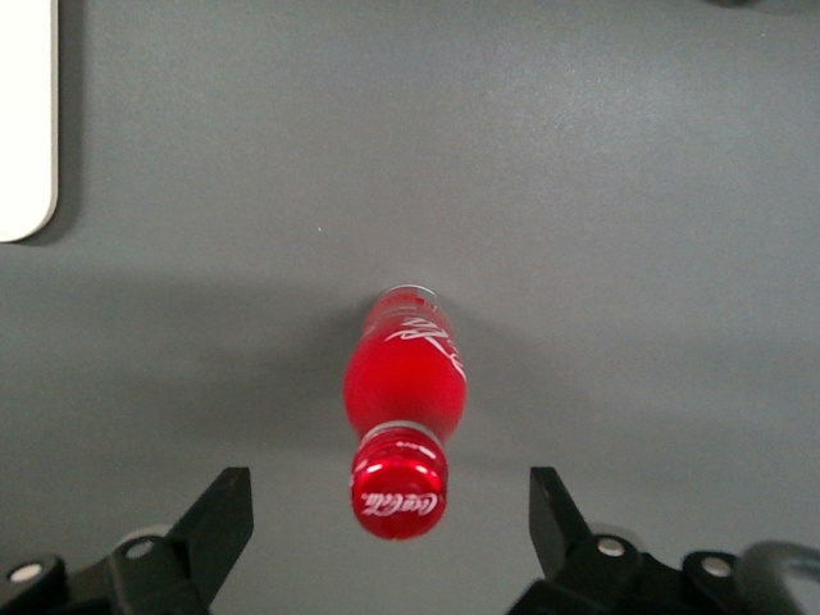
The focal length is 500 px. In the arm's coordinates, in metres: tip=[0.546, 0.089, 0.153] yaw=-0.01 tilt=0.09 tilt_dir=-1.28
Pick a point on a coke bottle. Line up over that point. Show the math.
Coke bottle: at (402, 385)
Spot straight below the gripper: (384, 477)
Error right in the image ≈ 0.007 m
Error up in the image ≈ 0.023 m
Image right, in the arm's axes = (cos(yaw), sin(yaw)) = (cos(-0.01), sin(-0.01)) = (1.000, -0.010)
Image up, in the arm's axes = (-sin(yaw), cos(yaw)) = (0.010, 1.000)
Move = error right × image right + error up × image up = 0.007 × (1.000, -0.010) + 0.023 × (0.010, 1.000) = (0.007, 0.023) m
Goal = tip + move = (0.546, 0.089) + (0.007, 0.023) = (0.553, 0.112) m
Length of the move = √(0.007² + 0.023²) = 0.024 m
Lined up to begin with (within 0.02 m)? 0.024 ≥ 0.02, so no
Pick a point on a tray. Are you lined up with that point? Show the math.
Tray: at (26, 115)
Spot straight below the gripper: (384, 477)
Error right in the image ≈ -0.204 m
Error up in the image ≈ 0.139 m
Image right, in the arm's axes = (cos(yaw), sin(yaw)) = (cos(-0.01), sin(-0.01)) = (1.000, -0.010)
Image up, in the arm's axes = (-sin(yaw), cos(yaw)) = (0.010, 1.000)
Move = error right × image right + error up × image up = -0.204 × (1.000, -0.010) + 0.139 × (0.010, 1.000) = (-0.203, 0.141) m
Goal = tip + move = (0.546, 0.089) + (-0.203, 0.141) = (0.343, 0.230) m
Length of the move = √((-0.203)² + 0.141²) = 0.247 m
Lined up (within 0.02 m)? 0.247 ≥ 0.02, so no
